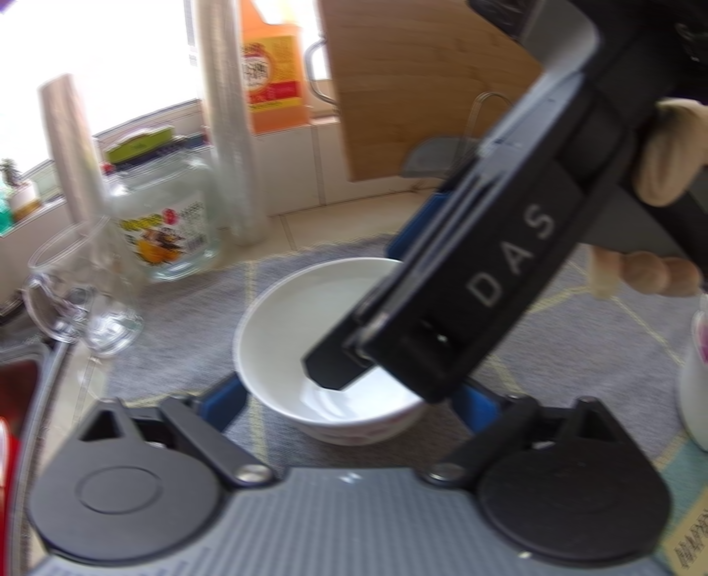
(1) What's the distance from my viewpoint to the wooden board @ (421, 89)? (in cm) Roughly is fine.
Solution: About 32 cm.
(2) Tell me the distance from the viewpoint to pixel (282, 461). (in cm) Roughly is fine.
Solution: Estimated at 15 cm.
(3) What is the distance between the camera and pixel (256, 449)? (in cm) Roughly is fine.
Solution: About 16 cm.
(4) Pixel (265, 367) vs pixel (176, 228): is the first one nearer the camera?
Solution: Yep.
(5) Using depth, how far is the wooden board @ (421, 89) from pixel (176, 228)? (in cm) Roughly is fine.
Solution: I get 30 cm.
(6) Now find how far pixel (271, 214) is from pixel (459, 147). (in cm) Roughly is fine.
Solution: Roughly 25 cm in a straight line.
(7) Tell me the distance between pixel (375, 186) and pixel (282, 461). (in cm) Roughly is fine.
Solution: My estimate is 37 cm.
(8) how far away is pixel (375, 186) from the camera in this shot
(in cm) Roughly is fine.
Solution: Depth: 43 cm.
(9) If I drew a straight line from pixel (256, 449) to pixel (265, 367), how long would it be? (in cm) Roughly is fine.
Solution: Around 5 cm.
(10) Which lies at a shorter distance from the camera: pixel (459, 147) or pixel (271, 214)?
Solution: Going with pixel (459, 147).
